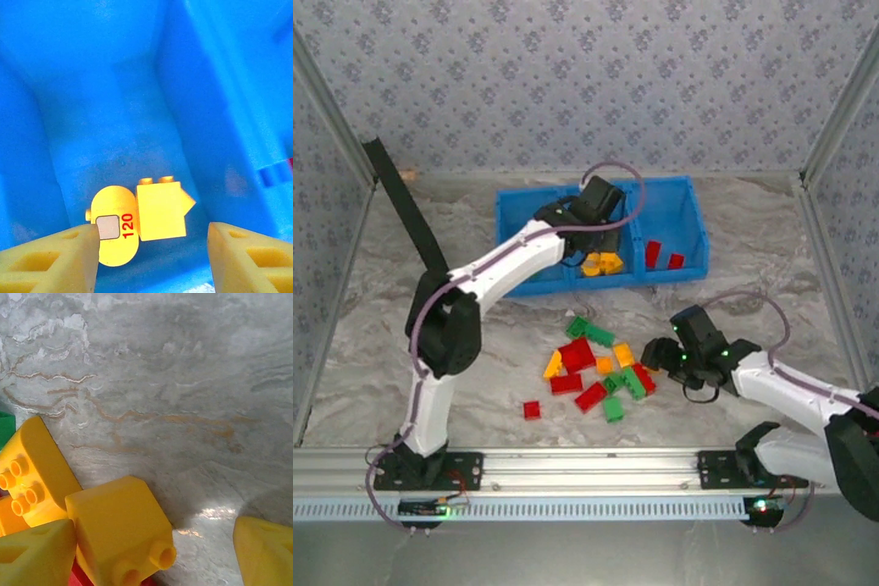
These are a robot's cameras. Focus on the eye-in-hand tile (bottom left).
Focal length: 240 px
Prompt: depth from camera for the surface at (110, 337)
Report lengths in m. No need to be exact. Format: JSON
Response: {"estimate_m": 0.11}

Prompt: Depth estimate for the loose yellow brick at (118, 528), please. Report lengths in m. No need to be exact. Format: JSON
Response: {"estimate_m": 0.09}

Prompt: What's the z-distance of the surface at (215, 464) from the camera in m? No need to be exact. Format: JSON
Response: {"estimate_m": 0.09}

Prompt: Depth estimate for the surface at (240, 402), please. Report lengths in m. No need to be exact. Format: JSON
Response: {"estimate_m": 0.08}

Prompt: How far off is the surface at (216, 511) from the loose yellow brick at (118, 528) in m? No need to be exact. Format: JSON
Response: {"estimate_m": 0.04}

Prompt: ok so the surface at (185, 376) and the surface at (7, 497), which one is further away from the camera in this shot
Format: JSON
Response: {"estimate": "surface at (7, 497)"}

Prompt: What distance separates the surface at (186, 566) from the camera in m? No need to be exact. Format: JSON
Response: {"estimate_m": 0.11}

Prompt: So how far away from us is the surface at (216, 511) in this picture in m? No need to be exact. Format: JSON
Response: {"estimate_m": 0.10}

